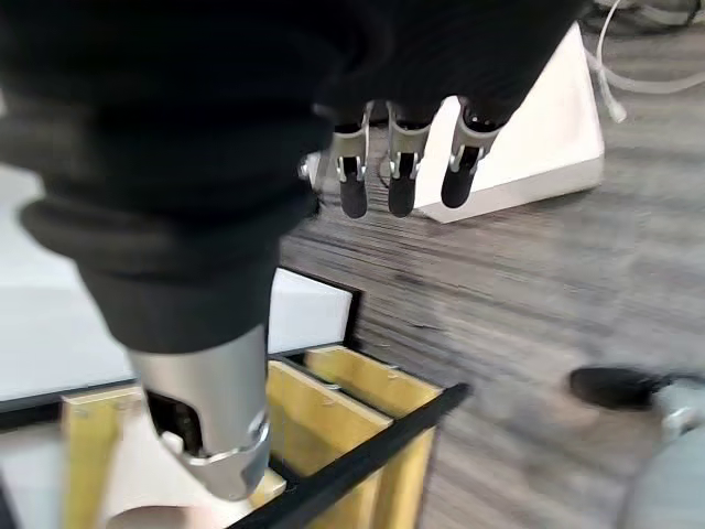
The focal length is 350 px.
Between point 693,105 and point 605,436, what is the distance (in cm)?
48.0

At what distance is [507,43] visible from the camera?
6.3cm

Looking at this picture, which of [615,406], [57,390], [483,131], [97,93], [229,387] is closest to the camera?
[97,93]

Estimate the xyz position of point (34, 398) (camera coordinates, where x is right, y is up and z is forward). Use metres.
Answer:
(-0.264, -0.104, 0.302)

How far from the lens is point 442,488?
650 millimetres

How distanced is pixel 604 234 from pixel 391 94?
58.7 cm

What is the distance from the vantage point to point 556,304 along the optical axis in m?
0.547

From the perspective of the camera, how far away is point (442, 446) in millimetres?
650

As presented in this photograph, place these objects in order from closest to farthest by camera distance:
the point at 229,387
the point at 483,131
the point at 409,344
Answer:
the point at 229,387 < the point at 483,131 < the point at 409,344

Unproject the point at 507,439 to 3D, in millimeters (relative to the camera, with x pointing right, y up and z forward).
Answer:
(292, -271, 587)

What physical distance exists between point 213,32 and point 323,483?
32.3 cm

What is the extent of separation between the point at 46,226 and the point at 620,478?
709 mm

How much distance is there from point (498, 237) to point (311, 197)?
0.599 m

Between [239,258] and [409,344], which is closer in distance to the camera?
[239,258]

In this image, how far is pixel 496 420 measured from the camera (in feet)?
1.956

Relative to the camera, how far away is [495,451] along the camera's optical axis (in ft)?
1.959

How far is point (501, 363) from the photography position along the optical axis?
1.941ft

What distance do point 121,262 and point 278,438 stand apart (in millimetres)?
492

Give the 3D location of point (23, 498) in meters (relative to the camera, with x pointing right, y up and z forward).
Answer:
(-0.283, -0.199, 0.307)

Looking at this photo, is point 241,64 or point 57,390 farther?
point 57,390

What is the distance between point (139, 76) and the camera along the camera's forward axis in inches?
1.62

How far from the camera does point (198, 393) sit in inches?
2.60

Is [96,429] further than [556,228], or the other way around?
[556,228]
